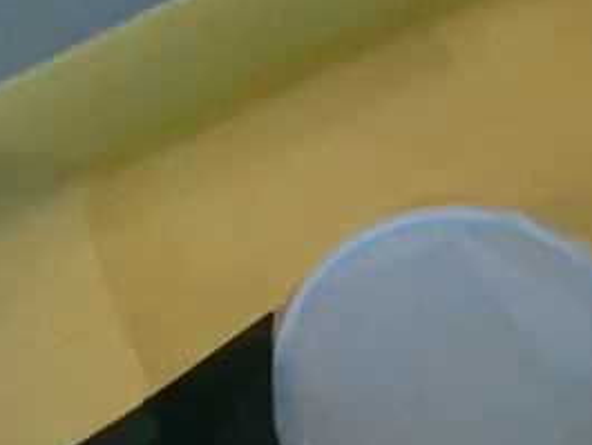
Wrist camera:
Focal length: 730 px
[INFO] the medicine bottle at (459, 387) range from camera: 3.2 in.
[INFO] true distance the spot at pixel (474, 437) to the medicine bottle at (459, 387): 0.2 in.
[INFO] lens-to-spot at pixel (110, 289) distance: 8.7 in.
[INFO] camera-nearest of the spot at pixel (340, 280) and the spot at pixel (1, 358): The spot at pixel (340, 280).
